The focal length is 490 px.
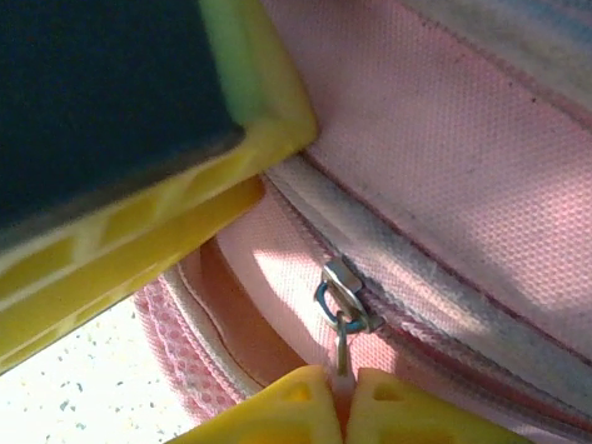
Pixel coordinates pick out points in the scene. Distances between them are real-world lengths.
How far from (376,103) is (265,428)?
2.10 inches

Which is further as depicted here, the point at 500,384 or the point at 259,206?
the point at 259,206

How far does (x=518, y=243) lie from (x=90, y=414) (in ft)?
0.634

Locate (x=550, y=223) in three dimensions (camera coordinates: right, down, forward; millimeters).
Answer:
(36, 0, 66)

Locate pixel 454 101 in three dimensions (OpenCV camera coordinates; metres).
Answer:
(0.024, -0.018, 0.072)

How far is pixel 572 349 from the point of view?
0.068 metres

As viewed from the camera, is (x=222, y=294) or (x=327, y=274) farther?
(x=222, y=294)

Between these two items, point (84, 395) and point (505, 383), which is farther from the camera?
point (84, 395)

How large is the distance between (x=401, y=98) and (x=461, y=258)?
1.06 inches

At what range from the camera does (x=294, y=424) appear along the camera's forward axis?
72 mm

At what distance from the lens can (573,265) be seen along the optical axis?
65mm

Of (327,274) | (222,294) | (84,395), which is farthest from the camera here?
(84,395)

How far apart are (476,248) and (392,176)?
0.018m

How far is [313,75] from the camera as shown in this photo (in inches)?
3.39

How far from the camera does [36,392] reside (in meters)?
0.214

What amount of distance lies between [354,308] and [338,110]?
1.40 inches

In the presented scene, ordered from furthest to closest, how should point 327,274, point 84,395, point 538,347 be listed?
point 84,395 > point 327,274 > point 538,347

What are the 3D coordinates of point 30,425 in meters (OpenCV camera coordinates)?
(-0.110, 0.085, 0.213)

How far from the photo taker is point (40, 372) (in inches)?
8.44

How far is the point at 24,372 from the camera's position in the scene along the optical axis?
0.711 ft

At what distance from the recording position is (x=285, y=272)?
10.5 cm

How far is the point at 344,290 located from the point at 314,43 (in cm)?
4.5

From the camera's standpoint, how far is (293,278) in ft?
0.339
